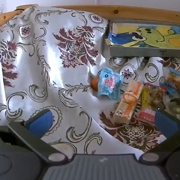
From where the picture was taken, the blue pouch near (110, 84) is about 39.1 centimeters away.
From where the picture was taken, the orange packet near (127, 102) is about 33.4 centimeters away.
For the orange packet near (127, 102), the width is 3.6 centimeters.
